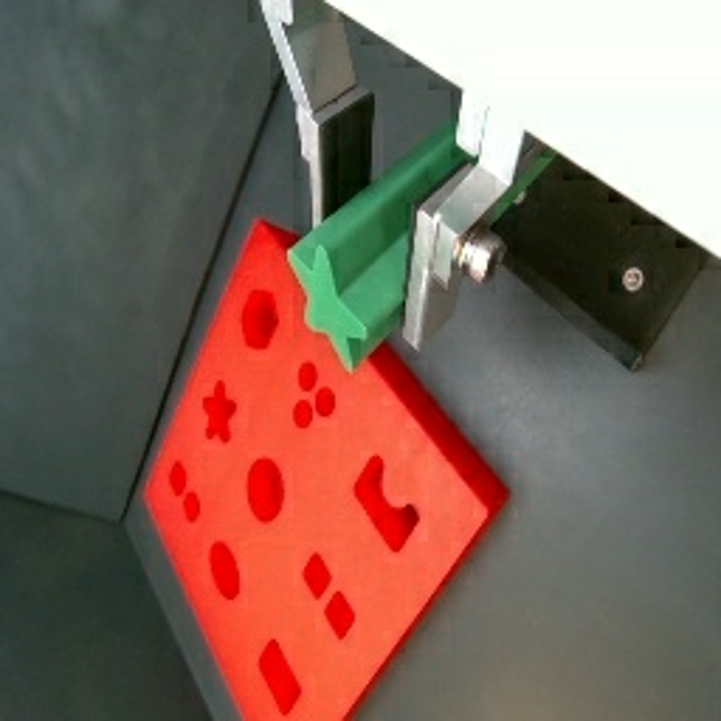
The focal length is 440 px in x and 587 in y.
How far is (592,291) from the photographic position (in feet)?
0.822

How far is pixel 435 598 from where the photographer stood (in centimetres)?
28.2

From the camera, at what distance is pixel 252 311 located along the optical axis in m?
0.347

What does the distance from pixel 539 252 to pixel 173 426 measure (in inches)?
12.31

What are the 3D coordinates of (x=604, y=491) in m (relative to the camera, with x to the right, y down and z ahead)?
(0.145, 0.055, 0.252)

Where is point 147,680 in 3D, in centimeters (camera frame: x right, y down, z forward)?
(-19.9, 23.1, 42.5)

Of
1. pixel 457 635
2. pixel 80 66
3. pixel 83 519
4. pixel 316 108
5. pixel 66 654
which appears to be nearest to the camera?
pixel 316 108

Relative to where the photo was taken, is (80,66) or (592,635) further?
(80,66)

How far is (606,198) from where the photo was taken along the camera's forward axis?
0.248 m

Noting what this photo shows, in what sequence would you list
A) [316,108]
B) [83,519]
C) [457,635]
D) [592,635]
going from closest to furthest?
1. [316,108]
2. [592,635]
3. [457,635]
4. [83,519]

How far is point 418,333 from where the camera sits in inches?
5.12

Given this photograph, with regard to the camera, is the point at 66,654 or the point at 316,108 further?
the point at 66,654

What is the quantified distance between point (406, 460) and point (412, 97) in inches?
7.86

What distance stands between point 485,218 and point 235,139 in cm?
34.1

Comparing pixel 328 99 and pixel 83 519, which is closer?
pixel 328 99

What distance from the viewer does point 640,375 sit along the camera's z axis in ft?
0.799

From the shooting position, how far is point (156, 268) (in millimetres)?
425

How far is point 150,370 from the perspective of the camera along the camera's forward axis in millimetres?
458

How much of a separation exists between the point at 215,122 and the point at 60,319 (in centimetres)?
21.1

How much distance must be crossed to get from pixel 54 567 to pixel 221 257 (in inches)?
11.85

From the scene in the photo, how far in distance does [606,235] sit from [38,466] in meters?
0.554

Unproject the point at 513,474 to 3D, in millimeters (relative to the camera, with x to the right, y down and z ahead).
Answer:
(103, 53, 280)

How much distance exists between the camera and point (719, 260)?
0.742ft
